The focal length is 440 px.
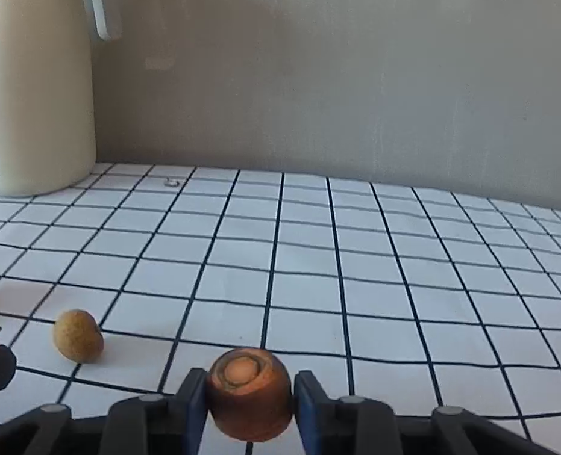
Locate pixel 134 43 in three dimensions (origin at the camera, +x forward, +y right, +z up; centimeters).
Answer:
(45.6, -15.9, 21.0)

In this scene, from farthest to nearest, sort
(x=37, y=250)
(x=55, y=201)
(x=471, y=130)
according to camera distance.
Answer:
(x=471, y=130) > (x=55, y=201) > (x=37, y=250)

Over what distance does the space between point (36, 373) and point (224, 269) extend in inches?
5.82

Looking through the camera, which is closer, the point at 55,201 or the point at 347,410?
the point at 347,410

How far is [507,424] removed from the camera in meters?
0.198

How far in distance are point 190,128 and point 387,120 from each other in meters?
0.221

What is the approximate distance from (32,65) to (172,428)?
0.382 m

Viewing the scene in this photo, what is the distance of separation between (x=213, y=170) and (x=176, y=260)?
0.622 ft

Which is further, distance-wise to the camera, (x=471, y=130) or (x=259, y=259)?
(x=471, y=130)

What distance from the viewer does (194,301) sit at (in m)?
0.275

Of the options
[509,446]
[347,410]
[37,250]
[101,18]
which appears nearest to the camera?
[509,446]

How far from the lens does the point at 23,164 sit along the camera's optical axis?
378 mm

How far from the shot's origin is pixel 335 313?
27.7 cm

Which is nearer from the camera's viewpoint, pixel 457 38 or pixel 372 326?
pixel 372 326

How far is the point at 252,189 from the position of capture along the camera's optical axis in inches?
17.45

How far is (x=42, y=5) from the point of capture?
333 mm

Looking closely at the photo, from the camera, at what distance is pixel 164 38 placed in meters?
0.454

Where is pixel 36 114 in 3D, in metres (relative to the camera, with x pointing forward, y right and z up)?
(0.367, -0.224, 0.112)

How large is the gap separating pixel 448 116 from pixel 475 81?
0.053 m

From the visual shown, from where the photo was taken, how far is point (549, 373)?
234 mm

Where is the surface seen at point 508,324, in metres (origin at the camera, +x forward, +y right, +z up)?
(0.278, 0.159, -0.063)

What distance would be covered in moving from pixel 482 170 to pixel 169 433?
1.644ft

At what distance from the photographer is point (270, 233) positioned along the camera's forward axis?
0.365 m
